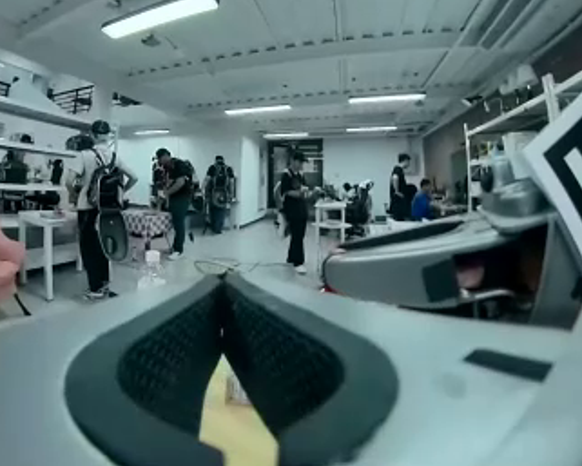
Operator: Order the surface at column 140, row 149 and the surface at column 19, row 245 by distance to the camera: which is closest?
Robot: The surface at column 19, row 245
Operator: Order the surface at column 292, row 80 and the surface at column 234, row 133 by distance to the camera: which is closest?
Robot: The surface at column 292, row 80
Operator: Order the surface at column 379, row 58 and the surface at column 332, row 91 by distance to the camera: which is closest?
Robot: The surface at column 379, row 58
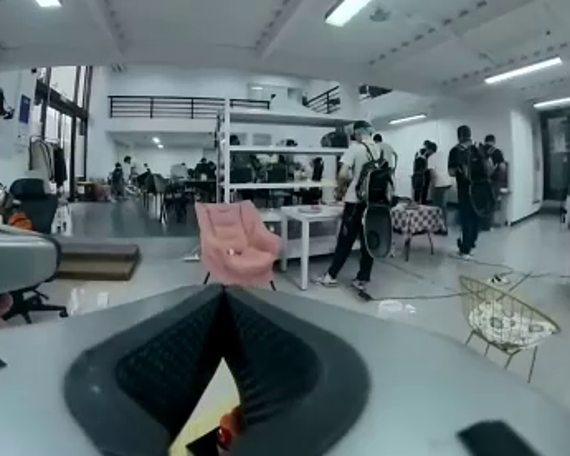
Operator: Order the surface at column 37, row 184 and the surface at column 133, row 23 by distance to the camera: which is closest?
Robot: The surface at column 37, row 184
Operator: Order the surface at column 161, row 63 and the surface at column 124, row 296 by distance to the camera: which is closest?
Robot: The surface at column 124, row 296
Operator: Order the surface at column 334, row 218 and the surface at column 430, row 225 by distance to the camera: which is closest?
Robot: The surface at column 334, row 218
